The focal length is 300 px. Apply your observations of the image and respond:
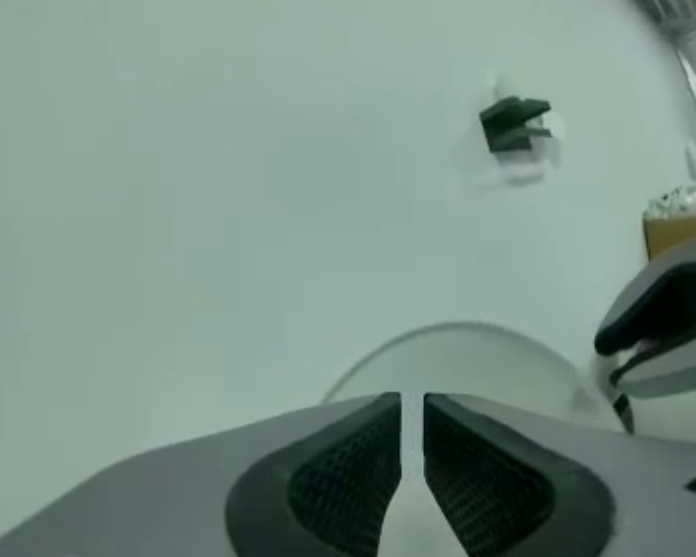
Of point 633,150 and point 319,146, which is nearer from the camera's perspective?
point 319,146

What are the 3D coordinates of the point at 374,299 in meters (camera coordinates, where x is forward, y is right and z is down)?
(0.499, 0.044, 0.035)

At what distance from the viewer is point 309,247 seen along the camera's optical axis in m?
0.467

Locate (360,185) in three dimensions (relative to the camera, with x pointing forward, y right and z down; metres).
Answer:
(0.489, 0.019, -0.154)

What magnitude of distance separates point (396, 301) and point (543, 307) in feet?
1.342

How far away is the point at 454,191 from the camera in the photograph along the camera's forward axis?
544 mm

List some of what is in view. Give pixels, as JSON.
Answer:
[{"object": "lid", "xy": [464, 355]}]

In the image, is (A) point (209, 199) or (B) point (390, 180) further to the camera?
(B) point (390, 180)

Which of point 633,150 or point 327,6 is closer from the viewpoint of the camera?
point 327,6

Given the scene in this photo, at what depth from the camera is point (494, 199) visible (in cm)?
57.7

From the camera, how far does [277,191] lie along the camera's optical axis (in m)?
0.452

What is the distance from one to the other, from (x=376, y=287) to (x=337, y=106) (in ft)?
1.046

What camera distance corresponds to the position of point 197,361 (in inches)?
16.71

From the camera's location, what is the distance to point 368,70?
1.601 ft

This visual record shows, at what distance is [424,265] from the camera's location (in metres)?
0.526

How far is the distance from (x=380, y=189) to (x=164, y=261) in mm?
352

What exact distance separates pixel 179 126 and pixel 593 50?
59.59 inches

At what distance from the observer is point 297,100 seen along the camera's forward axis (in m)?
0.455
